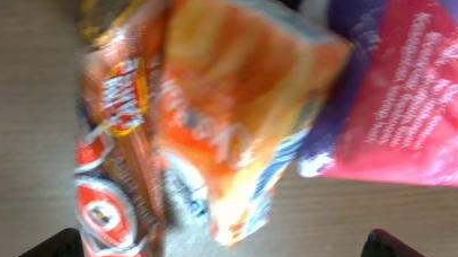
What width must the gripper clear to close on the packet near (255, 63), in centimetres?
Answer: 4.5 cm
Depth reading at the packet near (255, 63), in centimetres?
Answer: 9.4 cm
